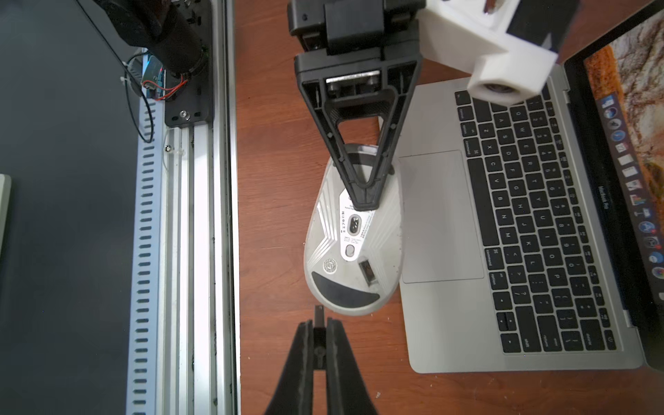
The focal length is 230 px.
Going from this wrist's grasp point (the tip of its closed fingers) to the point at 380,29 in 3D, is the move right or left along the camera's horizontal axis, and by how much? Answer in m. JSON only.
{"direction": "right", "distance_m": 0.031}

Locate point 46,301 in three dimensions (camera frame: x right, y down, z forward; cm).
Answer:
(-38.2, 12.8, 32.4)

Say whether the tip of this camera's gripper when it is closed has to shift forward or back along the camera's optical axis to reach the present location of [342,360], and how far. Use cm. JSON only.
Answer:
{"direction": "back", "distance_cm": 2.2}

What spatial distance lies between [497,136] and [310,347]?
0.306m

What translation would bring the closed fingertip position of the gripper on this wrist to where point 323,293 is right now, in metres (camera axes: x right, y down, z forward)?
(0.001, 0.007, 0.066)

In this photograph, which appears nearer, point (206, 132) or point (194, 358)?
point (194, 358)

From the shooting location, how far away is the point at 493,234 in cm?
25.7

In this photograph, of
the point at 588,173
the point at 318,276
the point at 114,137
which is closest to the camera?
the point at 318,276

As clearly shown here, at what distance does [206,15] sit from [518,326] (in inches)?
21.12

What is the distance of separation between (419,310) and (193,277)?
0.280 meters

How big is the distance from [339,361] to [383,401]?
0.250 m

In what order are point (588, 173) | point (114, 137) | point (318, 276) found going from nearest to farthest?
point (318, 276)
point (588, 173)
point (114, 137)

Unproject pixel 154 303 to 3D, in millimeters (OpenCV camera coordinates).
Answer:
(-214, 121, 301)

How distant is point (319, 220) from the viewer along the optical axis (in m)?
0.163

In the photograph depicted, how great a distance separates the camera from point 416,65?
0.125 m

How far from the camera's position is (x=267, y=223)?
0.298 metres

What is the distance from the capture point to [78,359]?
12.06 inches

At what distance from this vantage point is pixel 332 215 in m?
0.161

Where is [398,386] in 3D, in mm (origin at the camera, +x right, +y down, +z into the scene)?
(87, 188, 256)

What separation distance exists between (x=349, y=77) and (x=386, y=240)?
96mm

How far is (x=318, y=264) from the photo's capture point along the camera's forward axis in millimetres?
163

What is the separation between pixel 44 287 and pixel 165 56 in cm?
34.5

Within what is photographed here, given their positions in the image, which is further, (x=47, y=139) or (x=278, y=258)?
(x=47, y=139)

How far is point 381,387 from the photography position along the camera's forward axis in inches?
10.16

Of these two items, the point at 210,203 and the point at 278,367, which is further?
the point at 210,203

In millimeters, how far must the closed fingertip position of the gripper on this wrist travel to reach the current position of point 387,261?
75

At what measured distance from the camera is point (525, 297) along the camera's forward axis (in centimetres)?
24.5
